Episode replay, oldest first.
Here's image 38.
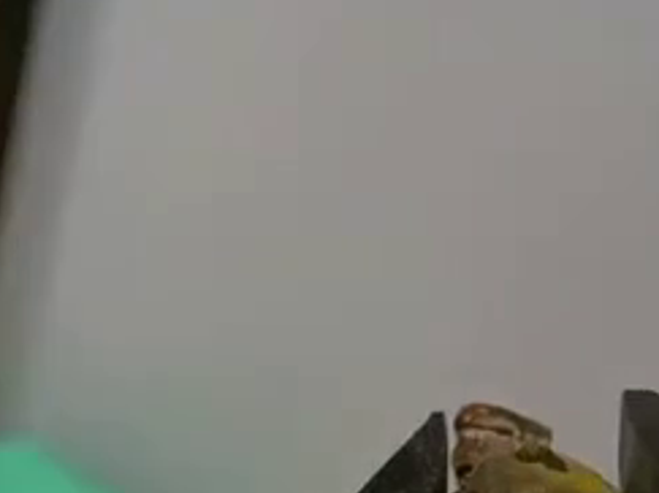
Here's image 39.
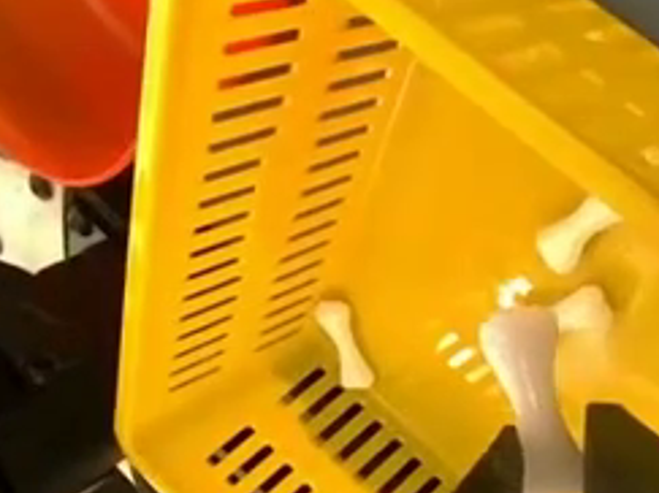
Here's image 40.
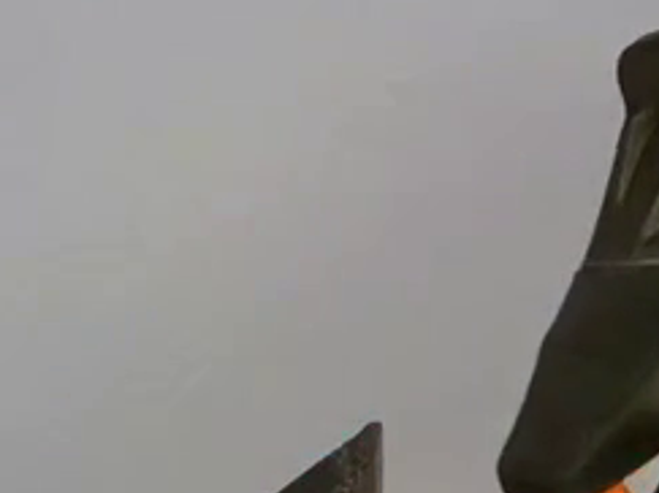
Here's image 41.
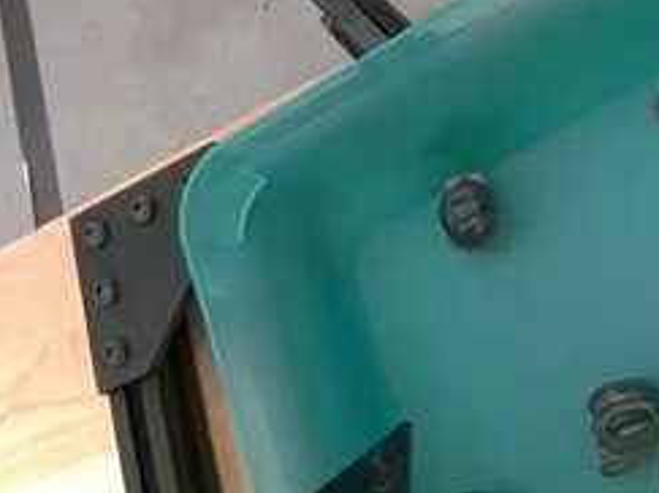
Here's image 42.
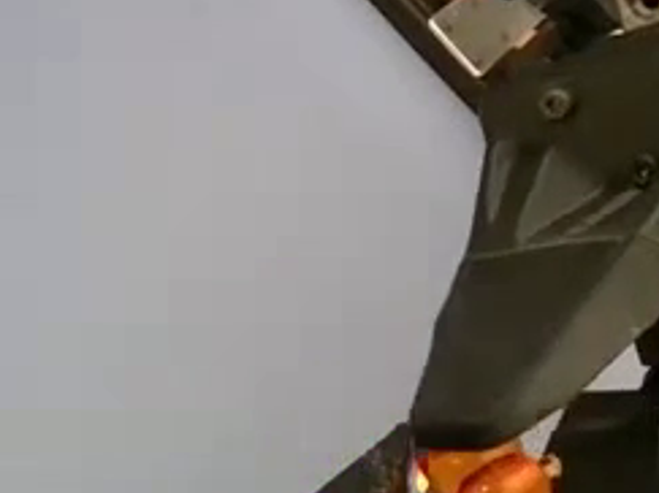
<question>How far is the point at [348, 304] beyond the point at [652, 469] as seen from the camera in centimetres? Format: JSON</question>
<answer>{"answer_cm": 31}</answer>
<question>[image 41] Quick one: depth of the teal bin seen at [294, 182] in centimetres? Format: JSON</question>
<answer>{"answer_cm": 22}</answer>
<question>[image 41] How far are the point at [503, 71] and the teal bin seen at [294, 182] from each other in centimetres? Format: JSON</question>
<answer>{"answer_cm": 6}</answer>
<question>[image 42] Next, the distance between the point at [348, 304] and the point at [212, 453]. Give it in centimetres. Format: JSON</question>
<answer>{"answer_cm": 11}</answer>
